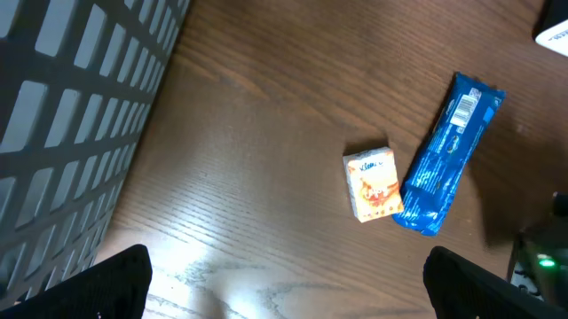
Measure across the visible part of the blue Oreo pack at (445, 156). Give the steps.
Real span ≈ 18.5 cm
Edges: (410, 228), (481, 83)
Span in the image = √((481 - 410)² + (228 - 83)²) = 161 px
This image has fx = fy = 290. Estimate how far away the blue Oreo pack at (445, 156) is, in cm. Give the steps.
Depth = focal length · real span / span in the image = 290 · 18.5 / 161 = 33.3 cm
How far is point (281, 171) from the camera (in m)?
0.329
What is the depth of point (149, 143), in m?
0.306
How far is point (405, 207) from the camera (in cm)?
33.5
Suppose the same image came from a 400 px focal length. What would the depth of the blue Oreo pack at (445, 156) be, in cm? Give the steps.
Depth = focal length · real span / span in the image = 400 · 18.5 / 161 = 46.0 cm
